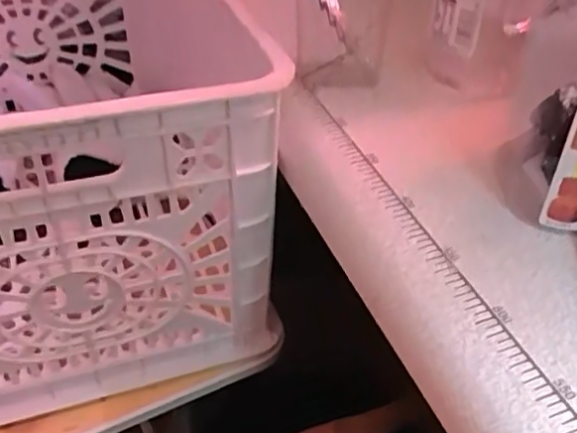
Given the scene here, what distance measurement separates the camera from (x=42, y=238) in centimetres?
42.7

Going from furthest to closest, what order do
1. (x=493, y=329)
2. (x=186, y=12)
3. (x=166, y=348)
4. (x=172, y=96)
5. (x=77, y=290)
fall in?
(x=186, y=12), (x=166, y=348), (x=77, y=290), (x=172, y=96), (x=493, y=329)

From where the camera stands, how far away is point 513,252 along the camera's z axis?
0.359 meters

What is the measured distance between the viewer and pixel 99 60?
835 millimetres

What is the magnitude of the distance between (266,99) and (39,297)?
216mm

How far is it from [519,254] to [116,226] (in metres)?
0.266

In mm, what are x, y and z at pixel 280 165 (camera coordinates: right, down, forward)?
(-6, -36, 459)

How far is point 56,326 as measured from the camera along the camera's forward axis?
482 millimetres

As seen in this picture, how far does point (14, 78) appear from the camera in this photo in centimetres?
76.1

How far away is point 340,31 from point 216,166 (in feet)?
0.446

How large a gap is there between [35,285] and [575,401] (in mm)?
354

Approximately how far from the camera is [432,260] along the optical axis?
354mm

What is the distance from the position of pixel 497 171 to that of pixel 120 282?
0.927ft

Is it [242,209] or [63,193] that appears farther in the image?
[242,209]

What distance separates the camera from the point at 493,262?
35.3 centimetres

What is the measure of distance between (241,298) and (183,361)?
0.081 m

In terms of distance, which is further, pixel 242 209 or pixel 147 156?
pixel 242 209

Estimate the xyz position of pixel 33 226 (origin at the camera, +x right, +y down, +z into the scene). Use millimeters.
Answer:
(-167, 8, 419)

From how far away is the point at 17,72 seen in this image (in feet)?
2.598

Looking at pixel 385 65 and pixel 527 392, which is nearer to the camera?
pixel 527 392

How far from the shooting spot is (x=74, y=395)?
526 millimetres

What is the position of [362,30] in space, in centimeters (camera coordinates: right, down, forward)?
(5.6, -13.8, 48.4)

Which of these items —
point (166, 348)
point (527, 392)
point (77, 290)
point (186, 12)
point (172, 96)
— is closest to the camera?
point (527, 392)
